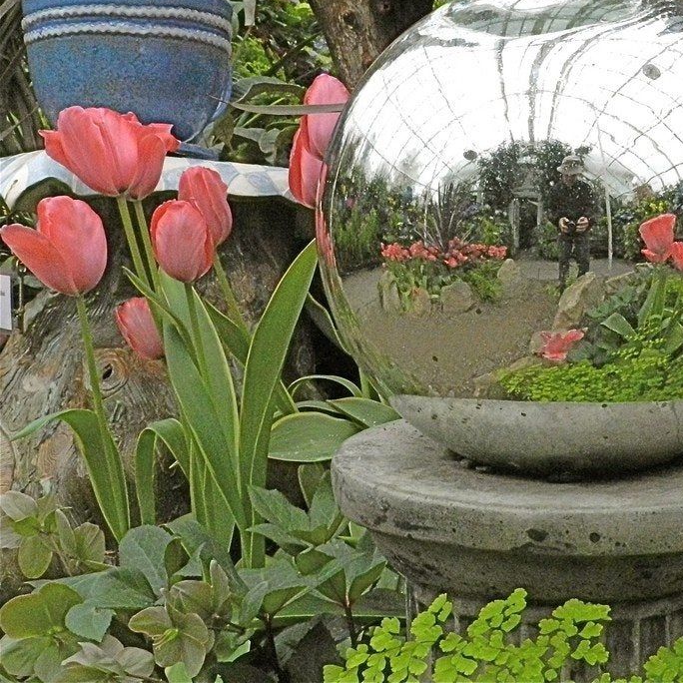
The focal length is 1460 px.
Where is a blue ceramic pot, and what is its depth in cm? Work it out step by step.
Pixel: (130, 50)
Edge pixels: (26, 34), (230, 67)
Span in pixels = √((230 - 26)² + (67 - 34)²) = 207 px
Actual span ≈ 20.6 cm
Depth = focal length · actual span / span in pixels = 1460 · 20.6 / 207 = 145.3 cm
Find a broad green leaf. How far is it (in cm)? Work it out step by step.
Pixel: (268, 377)
Edge pixels: (247, 561), (308, 246)
Span in pixels = √((308 - 247)² + (561 - 246)²) = 321 px
Actual span ≈ 22.6 cm
Depth = focal length · actual span / span in pixels = 1460 · 22.6 / 321 = 102.8 cm
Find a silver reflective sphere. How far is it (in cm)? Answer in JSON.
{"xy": [570, 224], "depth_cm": 70.9}
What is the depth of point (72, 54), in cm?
143.8
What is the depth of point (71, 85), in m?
1.46
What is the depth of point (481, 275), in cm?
72.2
